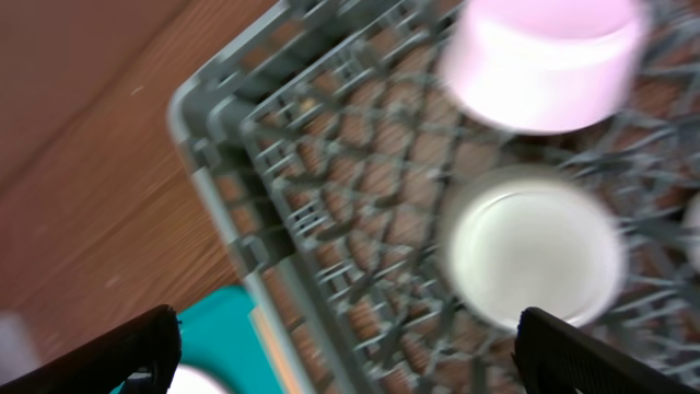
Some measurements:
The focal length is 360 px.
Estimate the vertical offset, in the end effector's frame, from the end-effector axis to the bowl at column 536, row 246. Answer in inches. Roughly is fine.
down by 2 in
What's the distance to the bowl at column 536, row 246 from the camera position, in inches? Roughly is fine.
roughly 8 in
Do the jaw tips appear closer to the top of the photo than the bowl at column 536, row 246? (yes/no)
no
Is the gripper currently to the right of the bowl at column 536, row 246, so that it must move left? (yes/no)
no
